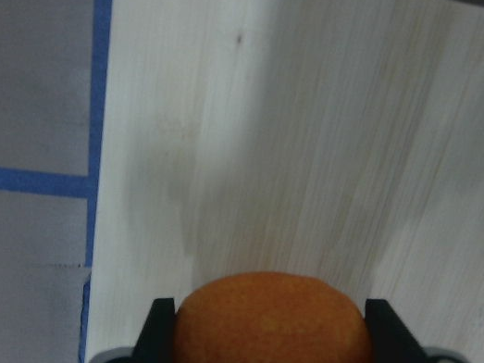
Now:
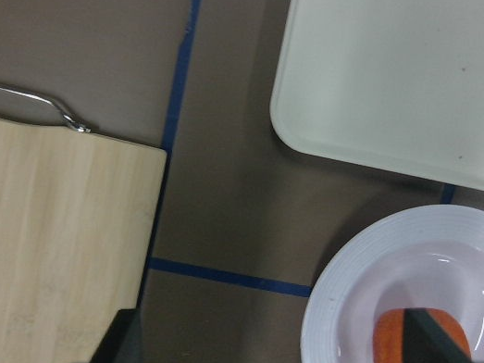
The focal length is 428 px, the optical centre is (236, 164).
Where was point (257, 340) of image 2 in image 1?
out of view
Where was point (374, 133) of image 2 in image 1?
out of view
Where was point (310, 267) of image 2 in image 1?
out of view
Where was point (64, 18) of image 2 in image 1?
out of view
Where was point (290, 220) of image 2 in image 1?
out of view
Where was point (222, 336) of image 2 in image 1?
out of view
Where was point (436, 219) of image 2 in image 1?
out of view
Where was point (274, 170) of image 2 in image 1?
out of view
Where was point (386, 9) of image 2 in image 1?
out of view
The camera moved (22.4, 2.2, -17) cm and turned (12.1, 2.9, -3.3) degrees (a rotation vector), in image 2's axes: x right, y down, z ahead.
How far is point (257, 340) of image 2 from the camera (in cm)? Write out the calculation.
In image 1: out of view, so can't triangulate
Depth ≈ 38.5 cm
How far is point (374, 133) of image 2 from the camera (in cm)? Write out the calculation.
In image 1: out of view, so can't triangulate
Depth ≈ 36.6 cm
